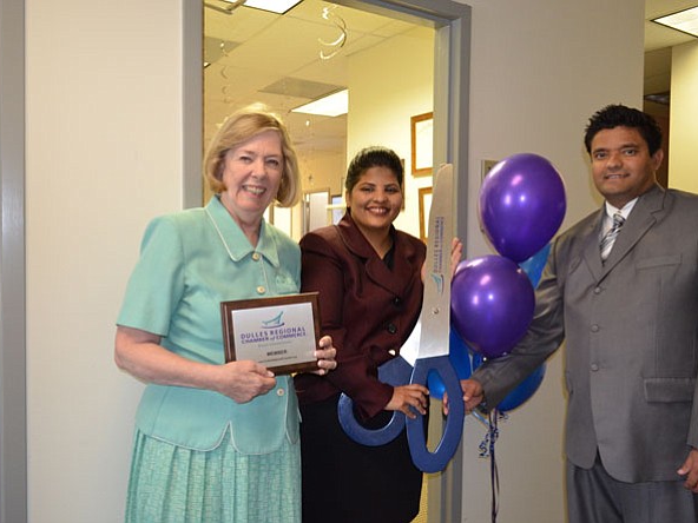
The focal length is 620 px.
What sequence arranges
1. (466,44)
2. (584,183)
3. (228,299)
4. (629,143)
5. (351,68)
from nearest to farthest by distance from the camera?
(228,299), (629,143), (466,44), (584,183), (351,68)

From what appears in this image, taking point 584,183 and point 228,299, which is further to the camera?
point 584,183

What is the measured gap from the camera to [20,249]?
1662mm

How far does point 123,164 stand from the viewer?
1807 millimetres

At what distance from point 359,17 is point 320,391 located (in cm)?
293

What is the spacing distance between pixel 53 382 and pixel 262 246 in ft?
2.43

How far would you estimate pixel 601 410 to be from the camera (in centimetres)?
163

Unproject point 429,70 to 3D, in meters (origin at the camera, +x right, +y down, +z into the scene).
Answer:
(0.51, -1.22, 3.95)

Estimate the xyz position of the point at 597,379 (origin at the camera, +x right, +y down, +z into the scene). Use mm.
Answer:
(660, 315, 1640)

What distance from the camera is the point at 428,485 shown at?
8.30ft

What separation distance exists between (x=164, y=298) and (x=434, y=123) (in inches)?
62.6

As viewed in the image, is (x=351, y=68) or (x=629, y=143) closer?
(x=629, y=143)

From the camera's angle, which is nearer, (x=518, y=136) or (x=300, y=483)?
(x=300, y=483)

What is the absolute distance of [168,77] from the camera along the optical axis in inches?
73.1

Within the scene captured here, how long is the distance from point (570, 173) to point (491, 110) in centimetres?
56

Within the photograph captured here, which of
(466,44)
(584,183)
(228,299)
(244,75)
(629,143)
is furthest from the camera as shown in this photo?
(244,75)

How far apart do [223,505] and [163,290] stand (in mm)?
499

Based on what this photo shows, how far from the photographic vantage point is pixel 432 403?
8.06ft

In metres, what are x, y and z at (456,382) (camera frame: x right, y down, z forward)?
(0.27, 0.31, 1.57)

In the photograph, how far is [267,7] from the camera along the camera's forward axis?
150 inches

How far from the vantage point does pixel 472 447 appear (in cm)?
258

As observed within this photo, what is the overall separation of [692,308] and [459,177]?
1101 mm

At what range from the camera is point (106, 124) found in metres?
1.78
